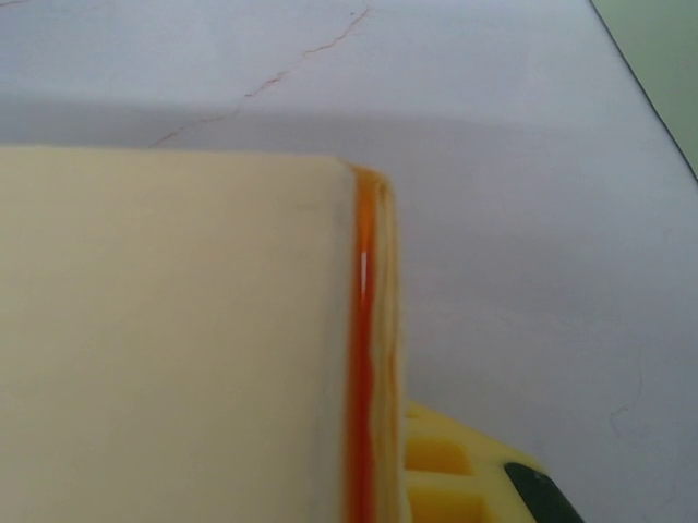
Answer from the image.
- need distance the surface at x=348, y=312 to the surface at x=522, y=104
- 9.6 cm.
- More than 31 cm between the camera and the surface at x=641, y=178? (yes/no)
- No.
- what depth is the surface at x=522, y=104 at
- 15.0 cm.
- Would the surface at x=587, y=172 be more than 8 cm from the camera in this shot? (yes/no)
- Yes.
